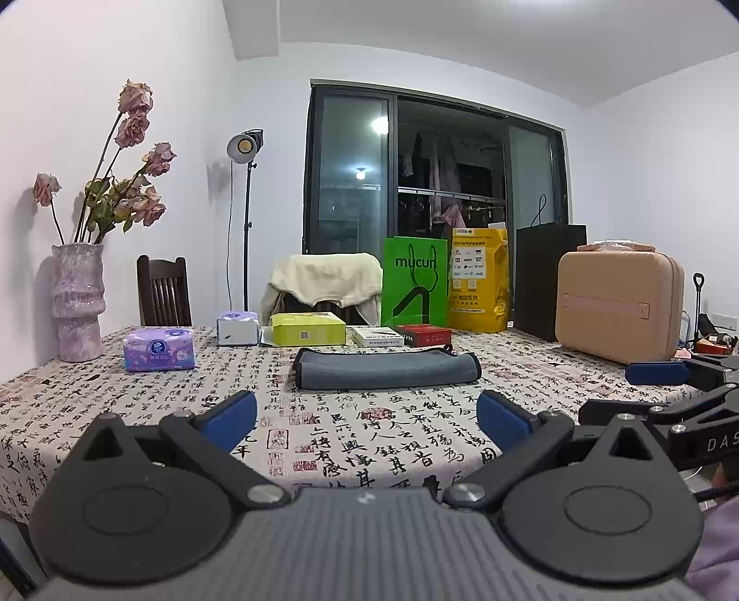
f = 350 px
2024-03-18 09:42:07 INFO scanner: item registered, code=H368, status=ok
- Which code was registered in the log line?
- The registered code was H368.
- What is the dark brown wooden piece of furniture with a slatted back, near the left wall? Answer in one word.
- Chair
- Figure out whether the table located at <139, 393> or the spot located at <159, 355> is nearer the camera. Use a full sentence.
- Comparing how far the spot located at <159, 355> and the table located at <139, 393> are from the camera, the nearer is the table.
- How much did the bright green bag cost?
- Can't tell from the photo.
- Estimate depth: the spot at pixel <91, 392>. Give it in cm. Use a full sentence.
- The camera is separated from the spot at pixel <91, 392> by 39.1 cm.
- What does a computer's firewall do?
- It monitors and filters network traffic to block unwanted connections.
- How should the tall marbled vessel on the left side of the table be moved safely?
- Upright, with a gentle, steady grip.
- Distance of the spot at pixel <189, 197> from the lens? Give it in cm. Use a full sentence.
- The spot at pixel <189, 197> is at a depth of 152.1 cm.
